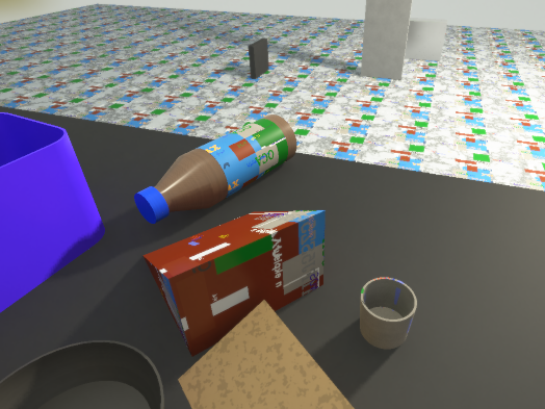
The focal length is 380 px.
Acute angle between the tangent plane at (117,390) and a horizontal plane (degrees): 0 degrees
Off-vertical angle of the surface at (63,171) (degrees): 0 degrees
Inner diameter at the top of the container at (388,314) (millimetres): 33 millimeters
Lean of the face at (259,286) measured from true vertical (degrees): 0 degrees
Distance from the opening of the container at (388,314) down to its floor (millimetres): 27 millimeters
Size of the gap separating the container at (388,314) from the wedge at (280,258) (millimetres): 38 millimeters
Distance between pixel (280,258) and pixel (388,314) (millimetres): 87 millimeters
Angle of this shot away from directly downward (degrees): 54 degrees
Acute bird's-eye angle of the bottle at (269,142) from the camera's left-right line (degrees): 48 degrees
